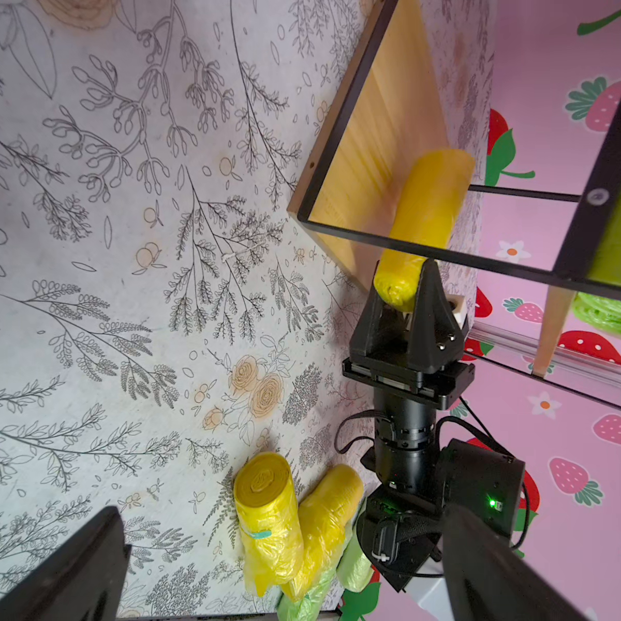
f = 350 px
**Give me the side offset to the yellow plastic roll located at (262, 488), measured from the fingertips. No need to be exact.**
Left: 2 cm

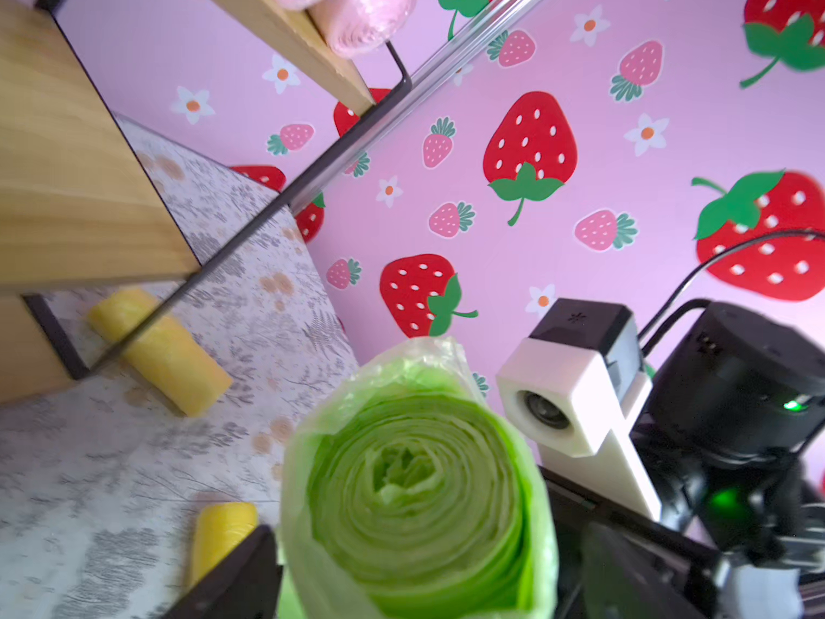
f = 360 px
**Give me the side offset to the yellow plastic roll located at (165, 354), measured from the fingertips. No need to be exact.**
Left: 27 cm

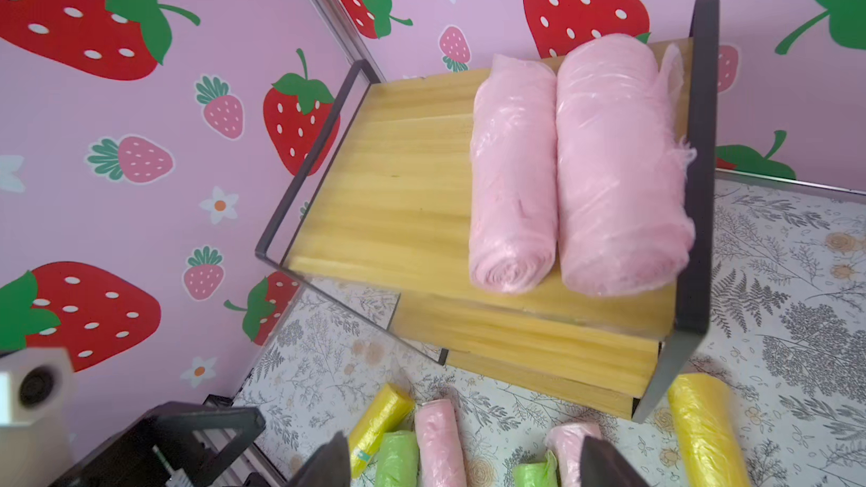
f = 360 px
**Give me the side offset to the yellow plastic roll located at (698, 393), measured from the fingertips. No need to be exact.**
Right: 27 cm

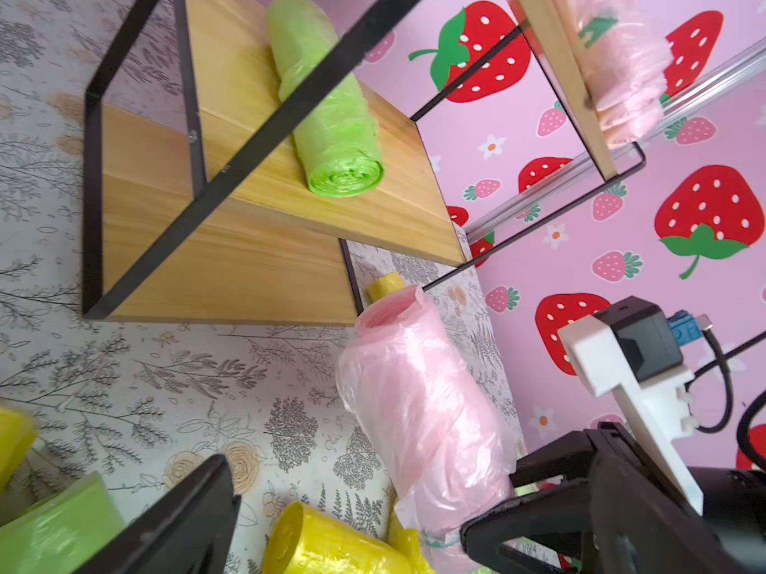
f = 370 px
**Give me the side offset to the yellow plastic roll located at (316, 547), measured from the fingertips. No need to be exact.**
Left: 8 cm

